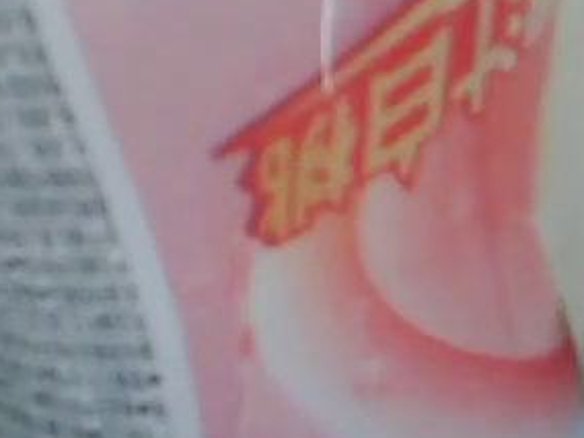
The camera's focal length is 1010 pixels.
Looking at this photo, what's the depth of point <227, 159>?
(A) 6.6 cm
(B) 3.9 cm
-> A
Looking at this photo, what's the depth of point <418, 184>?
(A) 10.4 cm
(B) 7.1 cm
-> B
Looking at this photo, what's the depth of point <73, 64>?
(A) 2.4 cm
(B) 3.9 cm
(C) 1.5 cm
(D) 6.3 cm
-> D
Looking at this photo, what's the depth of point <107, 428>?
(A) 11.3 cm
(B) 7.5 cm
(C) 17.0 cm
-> B
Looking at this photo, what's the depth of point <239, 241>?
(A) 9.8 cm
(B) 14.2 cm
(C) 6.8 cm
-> C
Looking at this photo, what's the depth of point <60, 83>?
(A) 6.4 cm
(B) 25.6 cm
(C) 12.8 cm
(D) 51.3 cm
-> A
